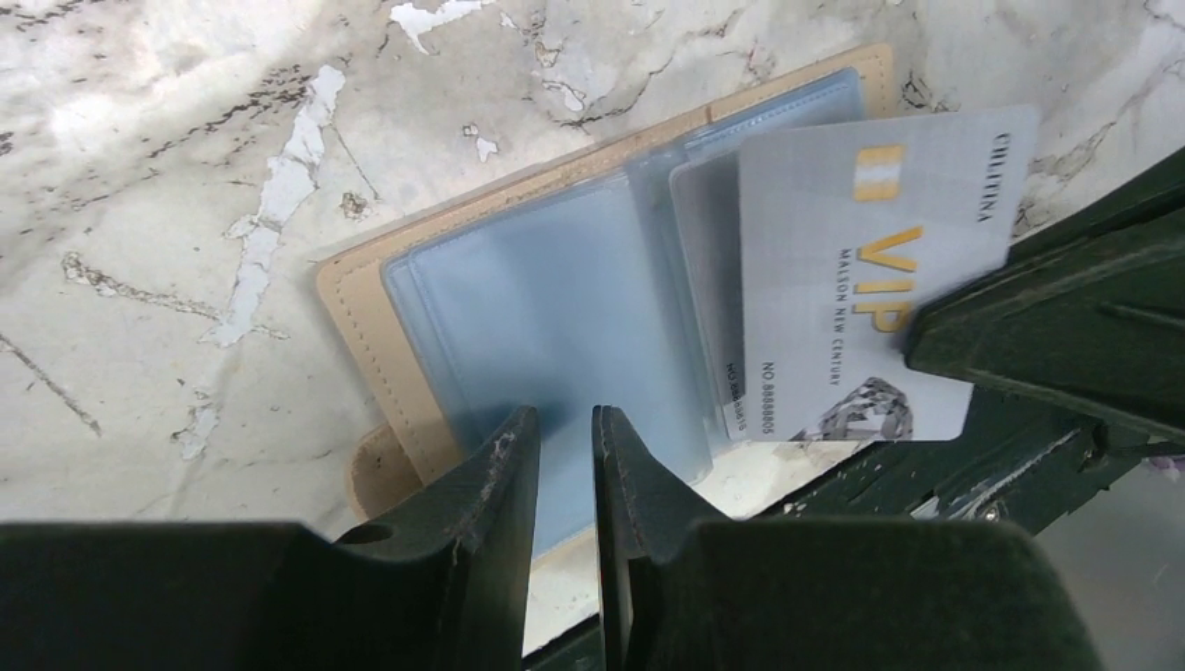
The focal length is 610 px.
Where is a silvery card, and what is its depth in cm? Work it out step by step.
Location: (878, 199)
Endpoints: (742, 273), (985, 273)
Apparent size = 985 - 742 = 243 px
Real size: about 5.1 cm
Distance = focal length * real size / apparent size = 610 * 5.1 / 243 = 12.8 cm
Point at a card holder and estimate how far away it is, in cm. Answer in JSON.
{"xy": [554, 308], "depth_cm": 15.0}
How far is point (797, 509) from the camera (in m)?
0.229
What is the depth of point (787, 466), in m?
0.216
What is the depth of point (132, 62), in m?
0.103
